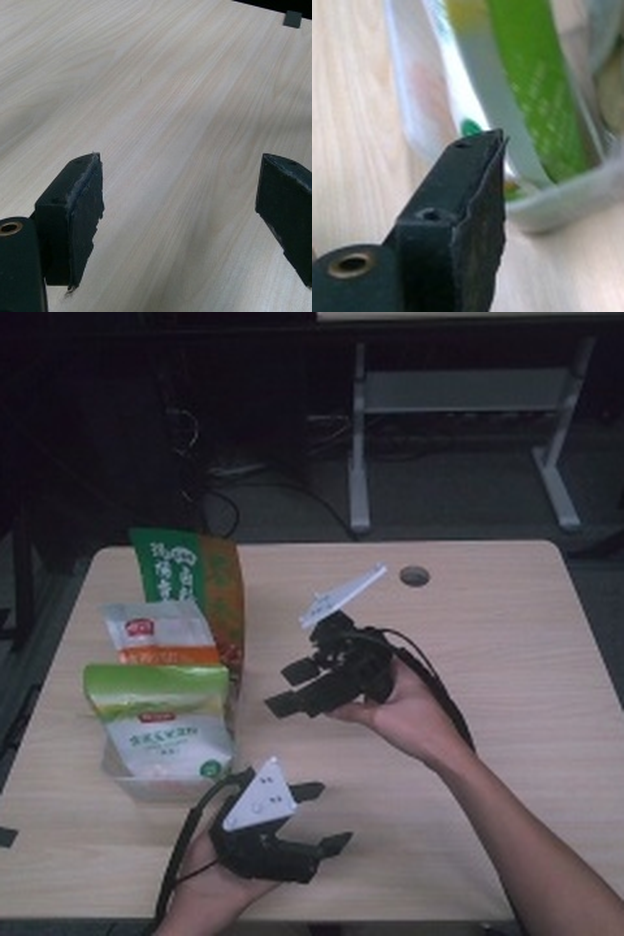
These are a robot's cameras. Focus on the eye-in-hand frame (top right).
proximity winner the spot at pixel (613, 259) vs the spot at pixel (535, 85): The spot at pixel (535, 85)
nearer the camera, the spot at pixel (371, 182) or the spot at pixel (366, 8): The spot at pixel (371, 182)
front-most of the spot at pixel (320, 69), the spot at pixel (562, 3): The spot at pixel (562, 3)
